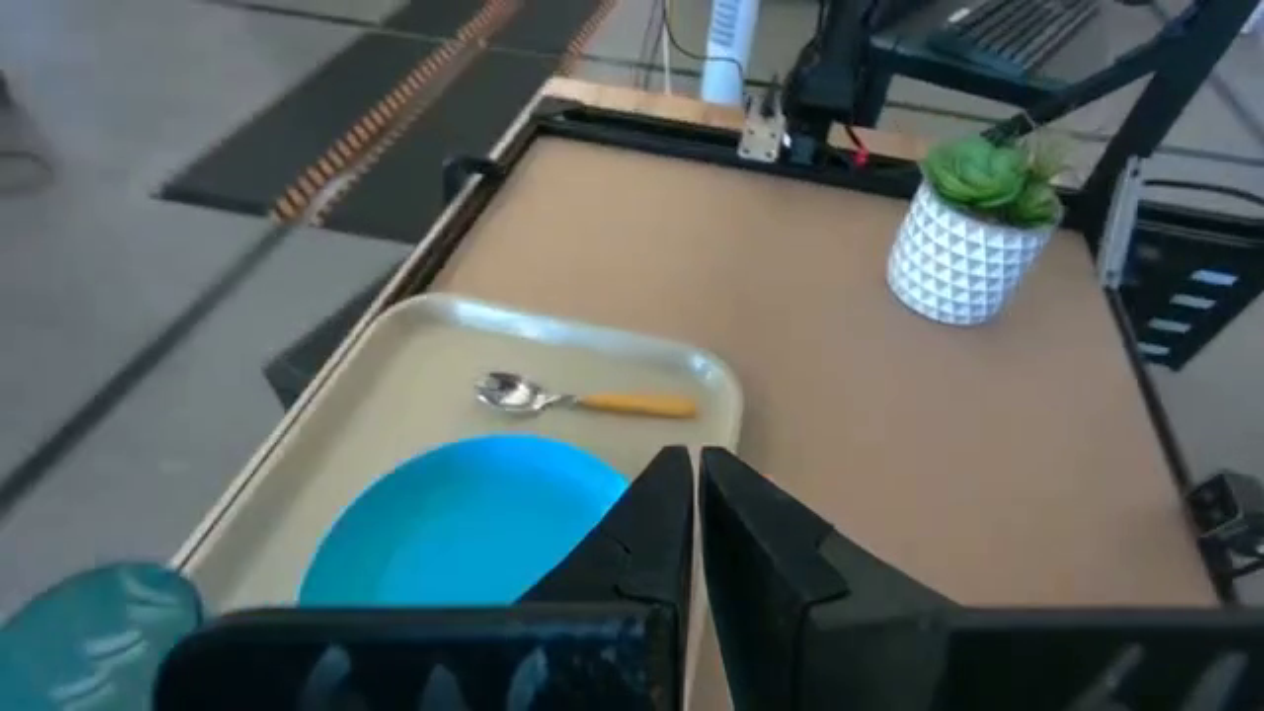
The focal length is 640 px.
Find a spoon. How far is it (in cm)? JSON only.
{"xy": [510, 394], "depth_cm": 57.2}
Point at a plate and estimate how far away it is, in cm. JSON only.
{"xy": [455, 534], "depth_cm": 47.9}
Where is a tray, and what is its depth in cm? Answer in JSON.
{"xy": [392, 405], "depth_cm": 56.7}
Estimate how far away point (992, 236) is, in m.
0.589
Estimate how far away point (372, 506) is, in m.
0.471
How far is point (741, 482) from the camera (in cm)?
8.9
